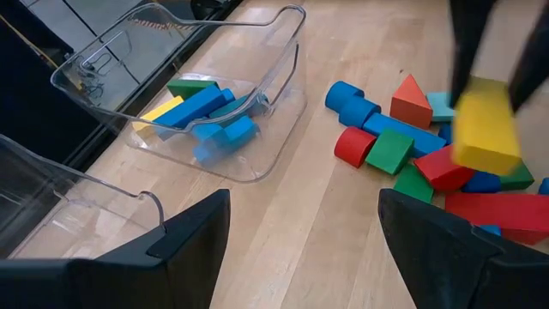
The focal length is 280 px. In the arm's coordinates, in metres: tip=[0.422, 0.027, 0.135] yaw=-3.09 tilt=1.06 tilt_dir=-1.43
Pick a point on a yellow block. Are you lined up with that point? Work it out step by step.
Yellow block: pixel (486, 148)
Spot straight below the gripper: (319, 294)
Gap right in the picture ≈ 0.089 m
Gap up in the picture ≈ 0.032 m
Picture right, in the arm's axes = (cos(yaw), sin(yaw)) = (cos(-3.09), sin(-3.09)) = (-0.999, -0.052)
Picture up, in the arm's axes = (-sin(yaw), cos(yaw)) = (0.052, -0.999)
Move = gap right × picture right + gap up × picture up = 0.089 × (-0.999, -0.052) + 0.032 × (0.052, -0.999) = (-0.087, -0.037) m
Target = tip + move = (0.422, 0.027) + (-0.087, -0.037) = (0.335, -0.010) m
Distance to move = √((-0.087)² + (-0.037)²) = 0.095 m
Lined up (within 0.02 m)? 0.095 ≥ 0.02, so no
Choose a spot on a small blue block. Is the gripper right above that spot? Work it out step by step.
Small blue block: pixel (341, 90)
Spot straight below the gripper: (319, 294)
Gap right in the picture ≈ 0.046 m
Gap up in the picture ≈ 0.202 m
Picture right, in the arm's axes = (cos(yaw), sin(yaw)) = (cos(-3.09), sin(-3.09)) = (-0.999, -0.052)
Picture up, in the arm's axes = (-sin(yaw), cos(yaw)) = (0.052, -0.999)
Move = gap right × picture right + gap up × picture up = 0.046 × (-0.999, -0.052) + 0.202 × (0.052, -0.999) = (-0.035, -0.204) m
Target = tip + move = (0.422, 0.027) + (-0.035, -0.204) = (0.387, -0.177) m
Distance to move = √((-0.035)² + (-0.204)²) = 0.207 m
Lined up (within 0.02 m)? 0.207 ≥ 0.02, so no
